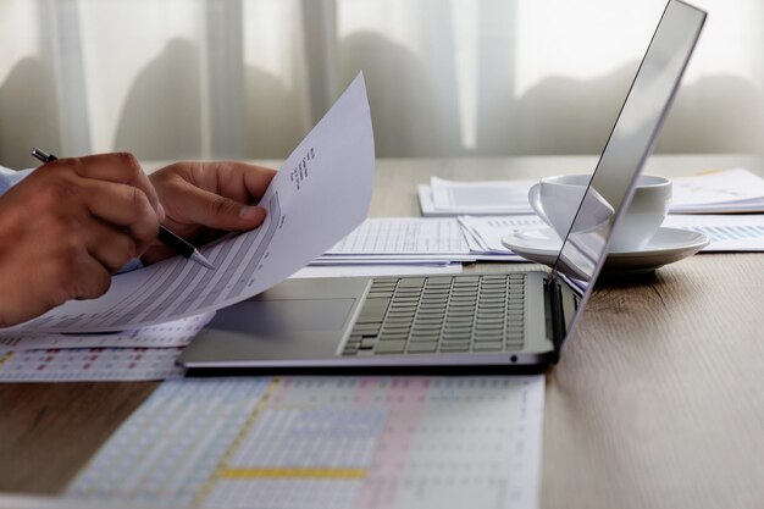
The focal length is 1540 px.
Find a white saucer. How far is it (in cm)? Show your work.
Position in the image: (616, 260)
Endpoints: (502, 243), (702, 248)
Apparent size = sqrt((702 - 502)**2 + (248 - 243)**2) = 200 px
Real size ~ 14.5 cm
Depth = focal length * real size / apparent size = 1540 * 14.5 / 200 = 111.7 cm
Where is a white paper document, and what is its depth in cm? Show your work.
Position in the image: (259, 253)
Endpoints: (27, 328), (374, 153)
Apparent size = sqrt((374 - 27)**2 + (328 - 153)**2) = 389 px
Real size ~ 25.7 cm
Depth = focal length * real size / apparent size = 1540 * 25.7 / 389 = 101.7 cm
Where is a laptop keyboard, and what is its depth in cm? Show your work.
Position in the image: (439, 315)
Endpoints: (354, 327), (522, 308)
Apparent size = sqrt((522 - 354)**2 + (327 - 308)**2) = 169 px
Real size ~ 10.6 cm
Depth = focal length * real size / apparent size = 1540 * 10.6 / 169 = 96.6 cm
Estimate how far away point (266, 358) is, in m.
0.900
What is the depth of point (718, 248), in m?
1.184
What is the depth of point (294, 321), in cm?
96.6
